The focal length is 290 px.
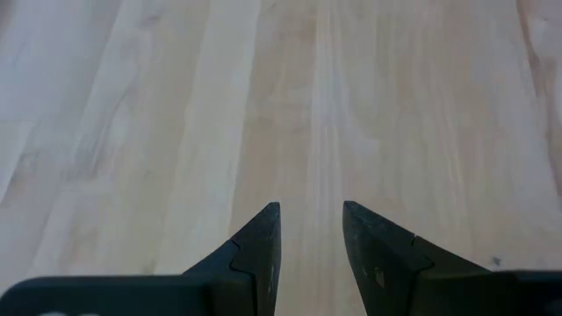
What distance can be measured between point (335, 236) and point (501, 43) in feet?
0.57

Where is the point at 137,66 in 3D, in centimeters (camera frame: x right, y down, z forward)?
(-12.4, -8.1, 24.1)

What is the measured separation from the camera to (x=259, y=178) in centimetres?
18.9

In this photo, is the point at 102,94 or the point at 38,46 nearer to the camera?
the point at 102,94

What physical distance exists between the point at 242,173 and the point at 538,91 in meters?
0.20

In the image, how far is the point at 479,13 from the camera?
0.662 feet

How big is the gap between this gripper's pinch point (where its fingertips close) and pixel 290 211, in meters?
0.07

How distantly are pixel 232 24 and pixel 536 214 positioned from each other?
24.7cm

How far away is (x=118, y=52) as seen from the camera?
0.820ft

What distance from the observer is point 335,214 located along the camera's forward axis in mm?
173

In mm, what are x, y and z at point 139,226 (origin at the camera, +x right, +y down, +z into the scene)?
(-98, 45, 192)

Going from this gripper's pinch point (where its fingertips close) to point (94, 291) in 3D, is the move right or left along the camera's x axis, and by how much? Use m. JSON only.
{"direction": "left", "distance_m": 0.034}

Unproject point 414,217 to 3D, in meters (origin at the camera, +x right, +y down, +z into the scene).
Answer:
(0.077, 0.033, 0.165)

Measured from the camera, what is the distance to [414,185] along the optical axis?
17.1cm

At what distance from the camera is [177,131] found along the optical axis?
0.21 meters

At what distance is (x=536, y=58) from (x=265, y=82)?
181mm

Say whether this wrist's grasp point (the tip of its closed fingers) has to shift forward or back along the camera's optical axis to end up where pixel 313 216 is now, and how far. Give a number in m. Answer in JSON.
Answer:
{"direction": "forward", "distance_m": 0.066}

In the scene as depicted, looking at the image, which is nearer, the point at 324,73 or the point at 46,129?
the point at 324,73

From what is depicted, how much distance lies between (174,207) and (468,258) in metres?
0.18

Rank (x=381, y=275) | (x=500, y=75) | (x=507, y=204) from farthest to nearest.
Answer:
(x=500, y=75) > (x=507, y=204) > (x=381, y=275)

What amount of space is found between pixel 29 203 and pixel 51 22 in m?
0.18

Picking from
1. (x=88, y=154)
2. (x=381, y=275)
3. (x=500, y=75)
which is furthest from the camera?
(x=88, y=154)

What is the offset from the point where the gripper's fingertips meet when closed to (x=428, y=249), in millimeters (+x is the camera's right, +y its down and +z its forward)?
(24, 2, -42)

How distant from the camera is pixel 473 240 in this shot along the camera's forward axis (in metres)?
0.16

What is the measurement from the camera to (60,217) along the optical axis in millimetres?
206

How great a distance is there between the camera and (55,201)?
0.21 meters

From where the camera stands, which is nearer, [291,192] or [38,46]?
[291,192]
